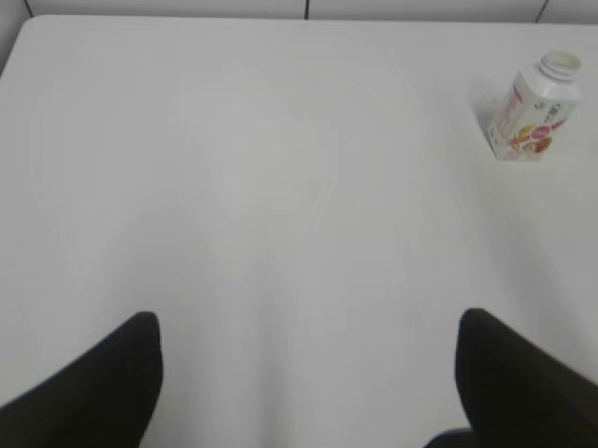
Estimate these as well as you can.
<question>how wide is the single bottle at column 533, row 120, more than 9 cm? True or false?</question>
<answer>false</answer>
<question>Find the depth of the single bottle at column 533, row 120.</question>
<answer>Approximately 0.409 m.</answer>
